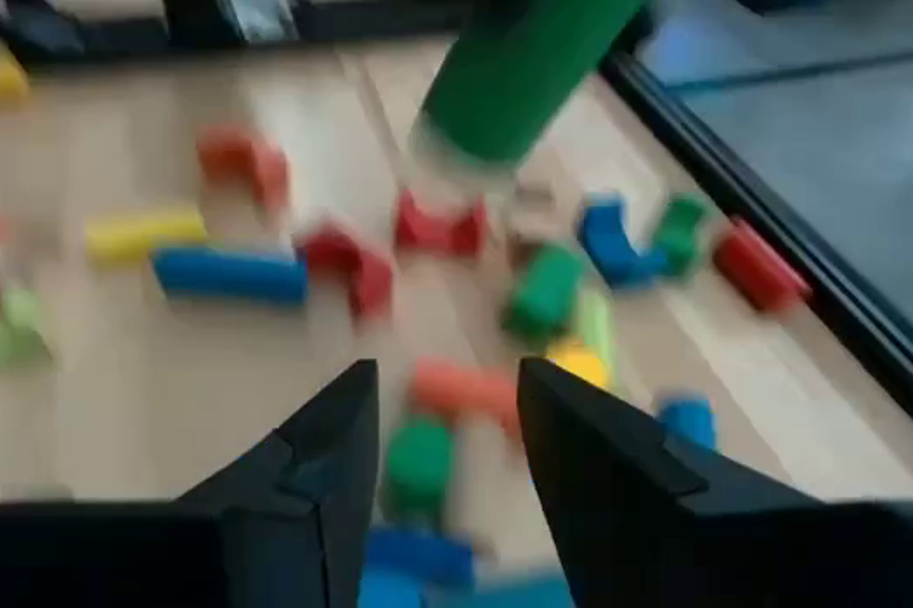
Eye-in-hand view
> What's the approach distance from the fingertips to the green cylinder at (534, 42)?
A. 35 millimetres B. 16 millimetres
A
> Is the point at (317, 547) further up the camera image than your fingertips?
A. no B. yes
A
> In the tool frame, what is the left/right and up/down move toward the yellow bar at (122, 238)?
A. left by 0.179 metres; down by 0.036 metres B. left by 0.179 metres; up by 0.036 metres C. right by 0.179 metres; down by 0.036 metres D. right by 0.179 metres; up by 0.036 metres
A
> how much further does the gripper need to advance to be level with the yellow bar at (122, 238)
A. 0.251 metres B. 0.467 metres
A
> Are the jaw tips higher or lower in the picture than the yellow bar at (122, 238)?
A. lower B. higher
A
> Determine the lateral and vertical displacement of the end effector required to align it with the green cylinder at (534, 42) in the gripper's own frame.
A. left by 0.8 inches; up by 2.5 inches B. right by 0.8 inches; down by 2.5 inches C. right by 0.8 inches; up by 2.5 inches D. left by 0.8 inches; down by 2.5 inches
C
